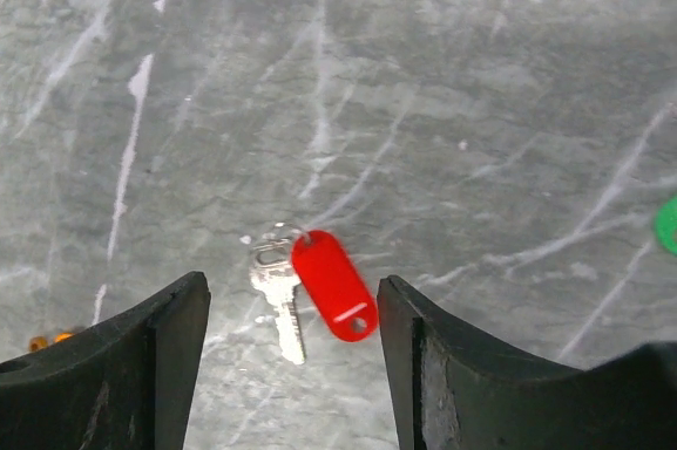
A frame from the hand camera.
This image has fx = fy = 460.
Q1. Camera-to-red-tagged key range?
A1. 18.6 centimetres

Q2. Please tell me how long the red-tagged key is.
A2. 4.8 centimetres

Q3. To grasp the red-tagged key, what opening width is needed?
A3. 2.1 centimetres

